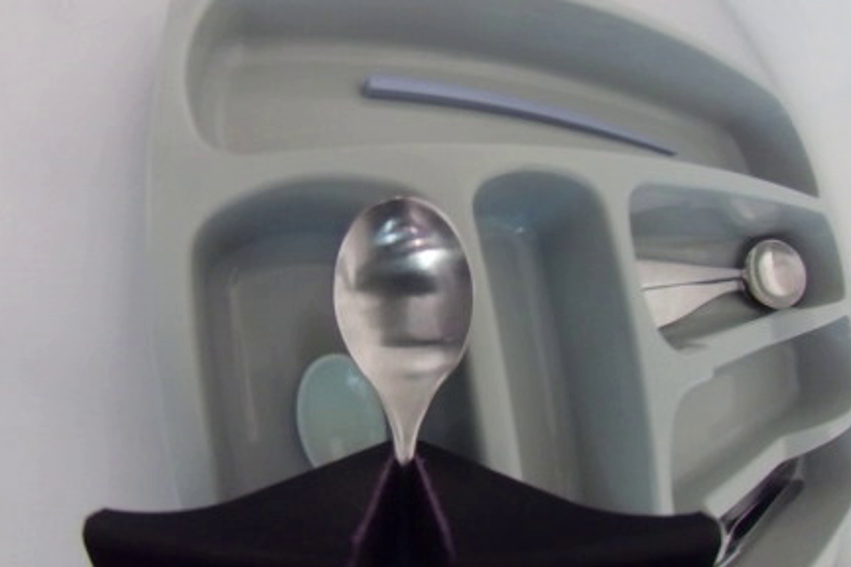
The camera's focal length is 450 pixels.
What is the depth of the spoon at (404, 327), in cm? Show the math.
True size ≈ 2.6 cm
Edges: (349, 349), (472, 302)
Size in the image = √((472 − 349)² + (349 − 302)²) = 132 px
Depth = focal length × true size ÷ size in the image = 450 × 2.6 ÷ 132 = 8.9 cm
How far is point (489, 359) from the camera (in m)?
0.097
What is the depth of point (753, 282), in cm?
19.9
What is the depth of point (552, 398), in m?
0.134
